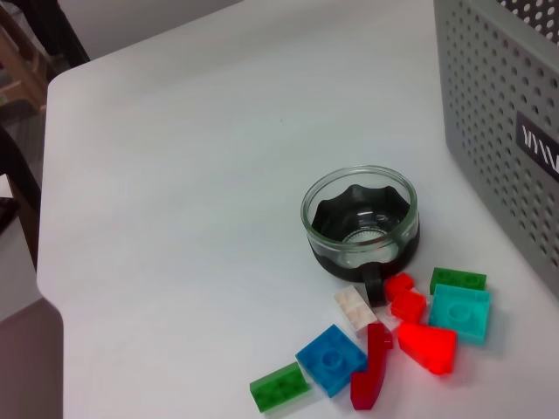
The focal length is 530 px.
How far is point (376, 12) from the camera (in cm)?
62.1
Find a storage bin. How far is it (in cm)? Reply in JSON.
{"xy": [499, 105], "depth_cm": 28.9}
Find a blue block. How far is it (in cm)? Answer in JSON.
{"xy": [332, 359], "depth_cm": 31.9}
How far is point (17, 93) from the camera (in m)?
2.76
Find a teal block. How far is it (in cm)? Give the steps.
Pixel: (459, 312)
Edges: (456, 332), (464, 287)
Span in the image = sqrt((464 - 456)^2 + (332 - 287)^2) = 46 px
Actual span ≈ 2.9 cm
Distance = focal length * actual span / span in the image = 530 * 2.9 / 46 = 33.4 cm
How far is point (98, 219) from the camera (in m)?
0.49
